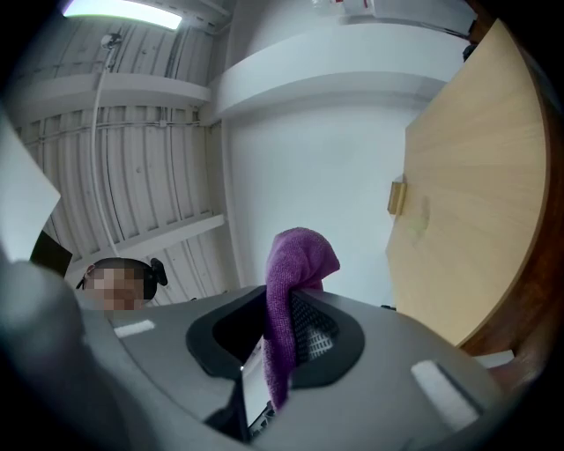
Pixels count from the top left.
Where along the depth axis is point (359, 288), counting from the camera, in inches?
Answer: roughly 45.6 inches
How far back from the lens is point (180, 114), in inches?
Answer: roughly 41.1 inches
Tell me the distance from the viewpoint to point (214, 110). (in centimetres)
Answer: roughly 107.6 centimetres
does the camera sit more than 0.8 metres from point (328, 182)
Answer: yes
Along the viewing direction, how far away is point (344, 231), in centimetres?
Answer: roughly 108.7 centimetres
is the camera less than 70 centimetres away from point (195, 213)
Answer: no
